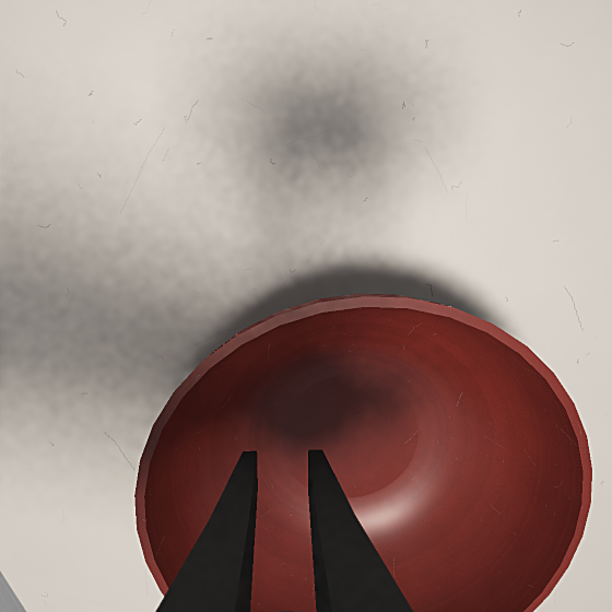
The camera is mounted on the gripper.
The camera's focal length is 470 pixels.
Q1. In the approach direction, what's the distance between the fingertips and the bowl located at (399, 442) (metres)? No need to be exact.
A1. 0.04 metres

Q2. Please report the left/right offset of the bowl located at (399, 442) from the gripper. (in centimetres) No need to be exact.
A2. right: 5 centimetres

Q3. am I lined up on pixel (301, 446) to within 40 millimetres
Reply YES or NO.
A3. YES

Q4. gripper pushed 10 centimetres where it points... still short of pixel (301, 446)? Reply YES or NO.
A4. NO

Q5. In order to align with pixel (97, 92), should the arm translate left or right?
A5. left

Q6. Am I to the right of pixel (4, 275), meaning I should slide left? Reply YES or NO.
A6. YES

